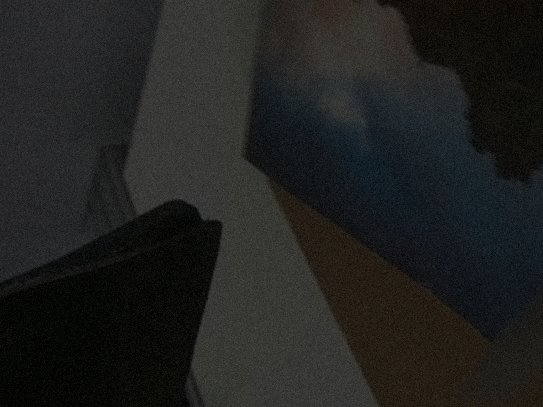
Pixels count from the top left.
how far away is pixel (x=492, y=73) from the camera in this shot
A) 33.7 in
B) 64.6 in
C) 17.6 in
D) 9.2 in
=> D) 9.2 in
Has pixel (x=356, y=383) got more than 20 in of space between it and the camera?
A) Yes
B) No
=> B) No
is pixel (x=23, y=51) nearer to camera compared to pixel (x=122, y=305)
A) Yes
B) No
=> B) No
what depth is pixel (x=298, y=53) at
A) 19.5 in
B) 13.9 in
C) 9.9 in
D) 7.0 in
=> B) 13.9 in
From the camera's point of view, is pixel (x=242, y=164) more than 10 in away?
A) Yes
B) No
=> A) Yes
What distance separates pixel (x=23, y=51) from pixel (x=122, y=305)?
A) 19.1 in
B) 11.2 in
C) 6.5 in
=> A) 19.1 in
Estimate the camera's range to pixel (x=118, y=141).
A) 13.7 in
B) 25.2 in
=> B) 25.2 in
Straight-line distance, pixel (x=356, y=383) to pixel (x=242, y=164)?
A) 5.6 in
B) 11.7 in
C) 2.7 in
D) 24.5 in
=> A) 5.6 in
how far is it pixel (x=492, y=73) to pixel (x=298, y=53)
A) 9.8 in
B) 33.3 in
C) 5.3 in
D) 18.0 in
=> C) 5.3 in
